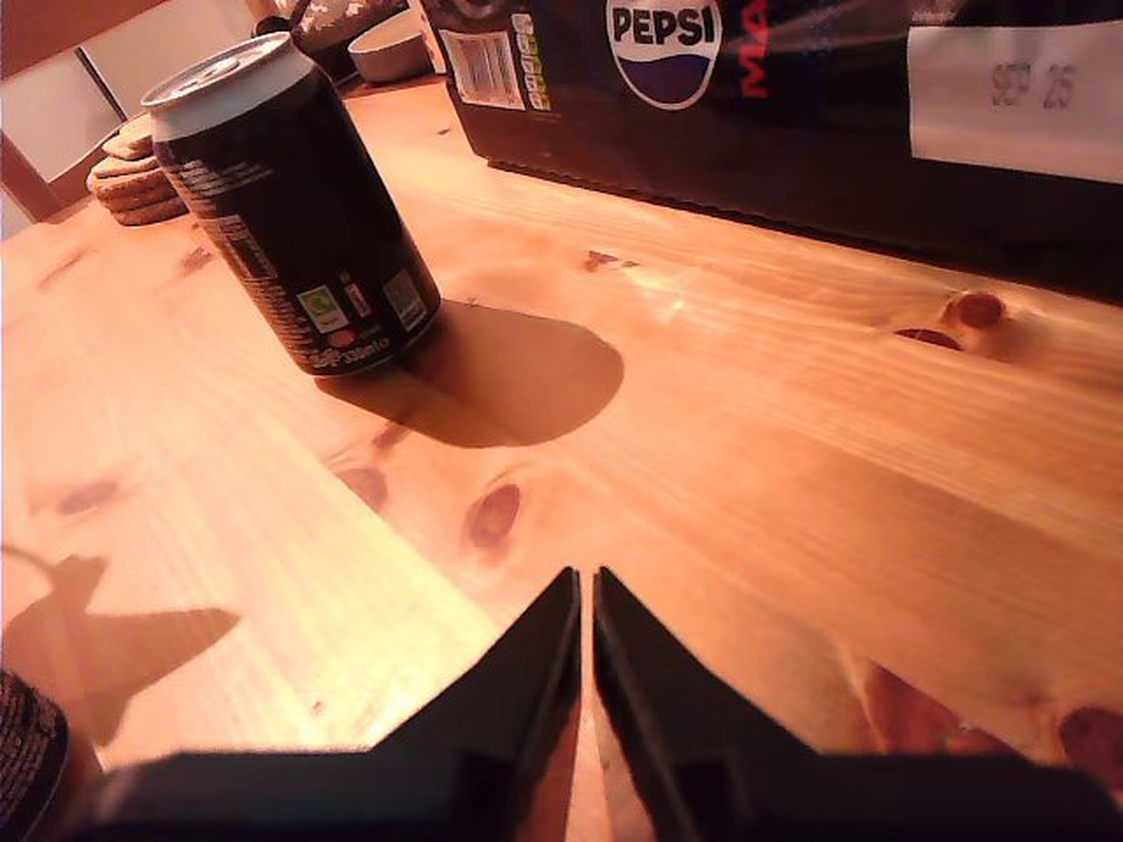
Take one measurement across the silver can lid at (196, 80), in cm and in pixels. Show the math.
True span ~ 5.2 cm
Edges: (144, 106), (291, 35)
Span in pixels = sqrt((291 - 144)**2 + (106 - 35)**2) = 163 px
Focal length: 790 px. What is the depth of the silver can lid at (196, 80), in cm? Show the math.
Distance from the camera = focal length * true span / span in pixels = 790 * 5.2 / 163 = 25.2 cm
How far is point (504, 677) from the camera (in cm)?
9.3
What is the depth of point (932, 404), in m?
0.206
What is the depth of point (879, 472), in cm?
19.4
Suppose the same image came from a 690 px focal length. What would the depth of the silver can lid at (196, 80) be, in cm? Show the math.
Distance from the camera = focal length * true span / span in pixels = 690 * 5.2 / 163 = 22.0 cm
